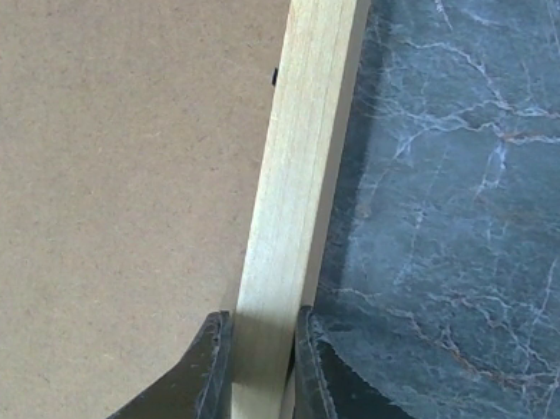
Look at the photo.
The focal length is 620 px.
Distance of point (5,70) from the lens (cm)? Leave out the unit. Answer: 17.4
Report the point-to-point distance between point (142,205) and point (317,79). [cm] Leave out the unit. Answer: 5.6
So is point (186,53) further from the camera than 40 cm, would you say? True or false? Answer: false
